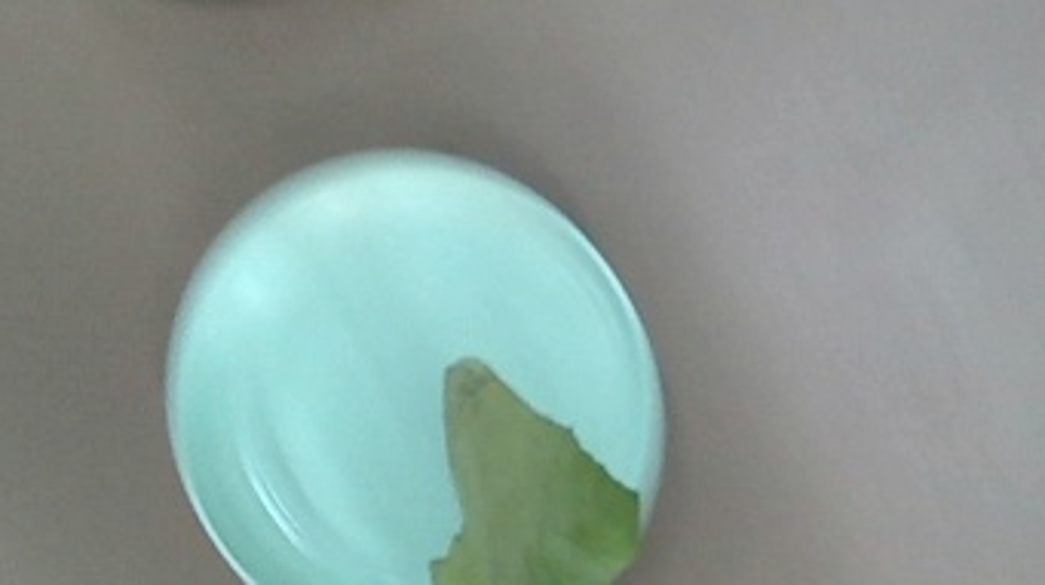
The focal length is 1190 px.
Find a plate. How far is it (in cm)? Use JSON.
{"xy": [381, 267], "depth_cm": 48.1}
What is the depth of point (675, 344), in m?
0.48
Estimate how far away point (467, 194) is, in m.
0.46
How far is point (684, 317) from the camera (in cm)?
47.9
